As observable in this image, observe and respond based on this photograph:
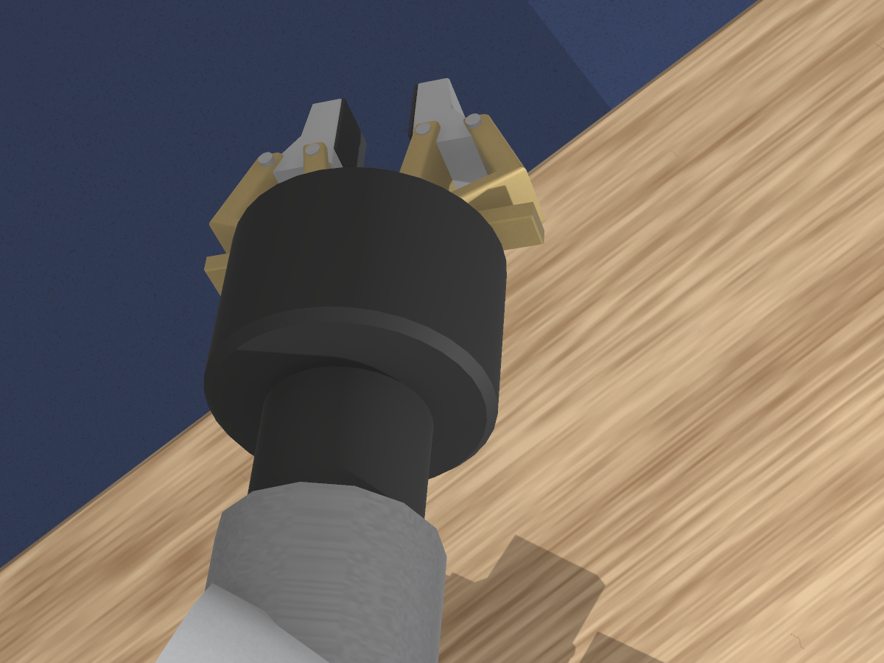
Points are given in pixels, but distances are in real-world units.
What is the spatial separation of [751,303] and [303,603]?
1.783 feet

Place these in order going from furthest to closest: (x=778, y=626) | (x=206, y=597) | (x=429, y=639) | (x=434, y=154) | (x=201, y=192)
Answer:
(x=201, y=192), (x=778, y=626), (x=434, y=154), (x=429, y=639), (x=206, y=597)

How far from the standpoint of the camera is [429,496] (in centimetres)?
85.7

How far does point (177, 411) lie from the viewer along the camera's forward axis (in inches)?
62.36

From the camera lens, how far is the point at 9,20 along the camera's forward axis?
1.614 m

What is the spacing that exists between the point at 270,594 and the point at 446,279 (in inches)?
3.86

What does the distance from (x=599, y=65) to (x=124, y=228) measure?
0.488 meters

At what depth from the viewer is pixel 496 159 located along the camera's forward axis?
0.457m

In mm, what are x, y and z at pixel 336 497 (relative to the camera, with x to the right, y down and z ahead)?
(-24, 38, 380)

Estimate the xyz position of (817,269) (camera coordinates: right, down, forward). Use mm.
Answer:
(197, -33, 866)

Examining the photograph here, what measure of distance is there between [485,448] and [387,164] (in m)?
0.781

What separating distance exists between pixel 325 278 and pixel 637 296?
0.475 metres

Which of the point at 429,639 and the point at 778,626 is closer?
the point at 429,639

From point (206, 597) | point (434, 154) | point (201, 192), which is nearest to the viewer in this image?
point (206, 597)

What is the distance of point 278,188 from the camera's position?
0.439m

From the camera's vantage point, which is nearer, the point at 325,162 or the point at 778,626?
the point at 325,162

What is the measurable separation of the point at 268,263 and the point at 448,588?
1.509ft

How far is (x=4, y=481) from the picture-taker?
1.578m

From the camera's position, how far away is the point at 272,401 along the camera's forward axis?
1.367 ft

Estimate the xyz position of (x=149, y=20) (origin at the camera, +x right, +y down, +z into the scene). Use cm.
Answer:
(-28.6, -30.5, 161.4)

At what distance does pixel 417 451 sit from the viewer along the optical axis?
41.0 cm

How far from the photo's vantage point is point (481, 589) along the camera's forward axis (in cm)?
85.3

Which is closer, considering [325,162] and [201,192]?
[325,162]
